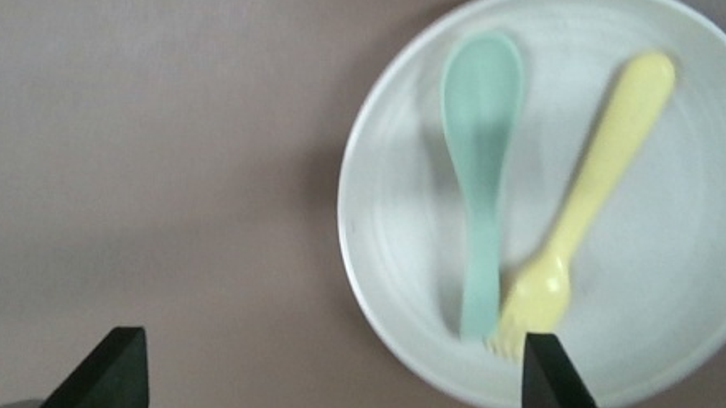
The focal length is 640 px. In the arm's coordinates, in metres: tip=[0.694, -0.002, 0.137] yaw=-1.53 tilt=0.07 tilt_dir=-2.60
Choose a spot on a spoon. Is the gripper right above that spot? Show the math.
Spoon: at (483, 69)
Going straight down, the gripper lands at: (344, 230)
Offset right in the image ≈ 0.060 m
Offset up in the image ≈ 0.069 m
Image right, in the arm's axes = (cos(yaw), sin(yaw)) = (cos(-1.53), sin(-1.53)) = (0.041, -0.999)
Image up, in the arm's axes = (-sin(yaw), cos(yaw)) = (0.999, 0.041)
Move = offset right × image right + offset up × image up = 0.060 × (0.041, -0.999) + 0.069 × (0.999, 0.041) = (0.071, -0.057) m
Target = tip + move = (0.694, -0.002) + (0.071, -0.057) = (0.765, -0.059) m
Distance to move = √(0.071² + (-0.057)²) = 0.091 m
Lined up (within 0.02 m)? 0.091 ≥ 0.02, so no
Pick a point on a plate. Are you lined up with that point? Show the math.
Plate: at (674, 264)
Going straight down, the gripper lands at: (344, 230)
Offset right in the image ≈ 0.156 m
Offset up in the image ≈ -0.027 m
Image right, in the arm's axes = (cos(yaw), sin(yaw)) = (cos(-1.53), sin(-1.53)) = (0.041, -0.999)
Image up, in the arm's axes = (-sin(yaw), cos(yaw)) = (0.999, 0.041)
Move = offset right × image right + offset up × image up = 0.156 × (0.041, -0.999) + (-0.027) × (0.999, 0.041) = (-0.021, -0.157) m
Target = tip + move = (0.694, -0.002) + (-0.021, -0.157) = (0.673, -0.159) m
Distance to move = √((-0.021)² + (-0.157)²) = 0.158 m
Lined up (within 0.02 m)? 0.158 ≥ 0.02, so no
